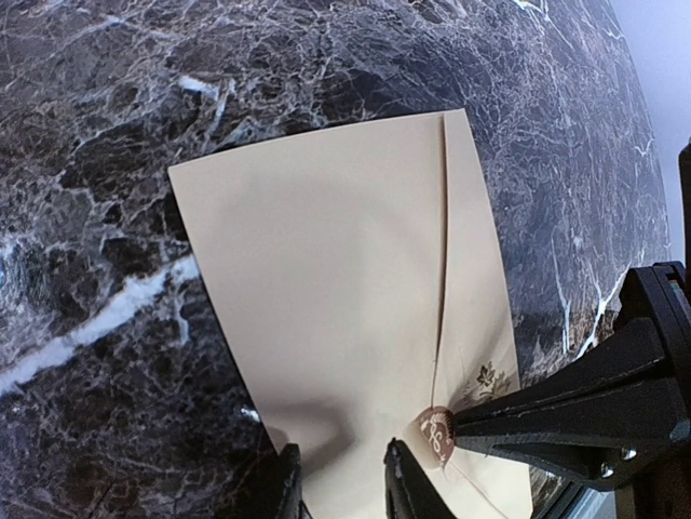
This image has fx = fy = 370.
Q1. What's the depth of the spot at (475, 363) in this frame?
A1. Around 13.5 centimetres.

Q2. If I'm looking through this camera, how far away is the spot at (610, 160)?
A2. Around 24.6 centimetres.

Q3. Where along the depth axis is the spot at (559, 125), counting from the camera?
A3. Around 18.9 centimetres.

